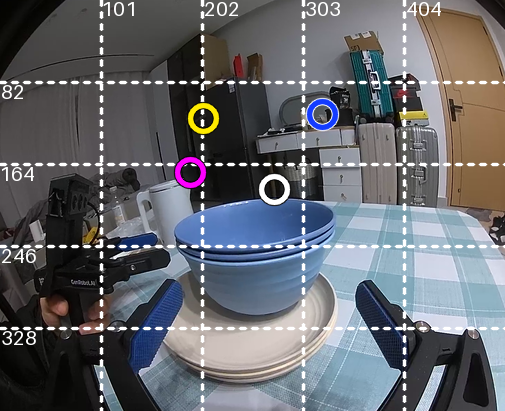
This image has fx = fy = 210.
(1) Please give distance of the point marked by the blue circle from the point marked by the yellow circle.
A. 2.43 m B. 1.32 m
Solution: B. 1.32 m
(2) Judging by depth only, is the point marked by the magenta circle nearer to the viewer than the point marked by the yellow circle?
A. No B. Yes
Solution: A. No
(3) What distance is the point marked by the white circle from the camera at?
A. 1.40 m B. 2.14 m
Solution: B. 2.14 m
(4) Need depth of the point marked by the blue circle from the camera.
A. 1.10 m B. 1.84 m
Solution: B. 1.84 m
